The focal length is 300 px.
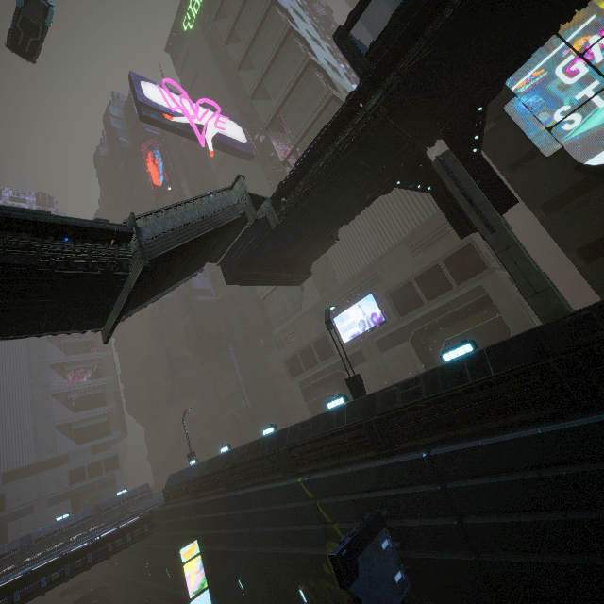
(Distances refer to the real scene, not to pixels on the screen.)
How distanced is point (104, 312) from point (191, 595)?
19036 mm

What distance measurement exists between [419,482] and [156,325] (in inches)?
2155

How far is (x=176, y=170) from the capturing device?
5619 cm

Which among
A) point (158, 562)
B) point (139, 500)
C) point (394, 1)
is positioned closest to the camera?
point (394, 1)

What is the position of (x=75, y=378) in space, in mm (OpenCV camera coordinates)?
(-46315, 15695, 61625)

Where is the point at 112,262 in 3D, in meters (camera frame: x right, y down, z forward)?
(-5.61, -1.16, 8.95)

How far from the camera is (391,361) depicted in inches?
1051

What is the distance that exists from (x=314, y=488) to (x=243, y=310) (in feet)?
115

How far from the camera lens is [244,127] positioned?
40.9 m

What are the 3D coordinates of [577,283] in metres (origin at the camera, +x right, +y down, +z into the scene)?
(43.61, -2.92, 47.88)

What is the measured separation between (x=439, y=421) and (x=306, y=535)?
847 centimetres

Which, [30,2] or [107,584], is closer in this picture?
[30,2]

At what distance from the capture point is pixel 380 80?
1121cm

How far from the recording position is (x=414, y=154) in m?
13.1

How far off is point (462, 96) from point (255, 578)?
25.0 meters

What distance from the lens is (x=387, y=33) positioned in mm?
10672

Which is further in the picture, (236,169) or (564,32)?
(236,169)

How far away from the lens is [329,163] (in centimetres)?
1302

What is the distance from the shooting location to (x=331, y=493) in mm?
12156

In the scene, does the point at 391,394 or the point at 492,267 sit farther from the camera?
the point at 492,267

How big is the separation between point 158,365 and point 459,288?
56.8 metres

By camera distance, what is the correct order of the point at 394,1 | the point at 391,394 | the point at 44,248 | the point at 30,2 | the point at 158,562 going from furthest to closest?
1. the point at 158,562
2. the point at 394,1
3. the point at 30,2
4. the point at 391,394
5. the point at 44,248

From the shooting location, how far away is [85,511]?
34.7m
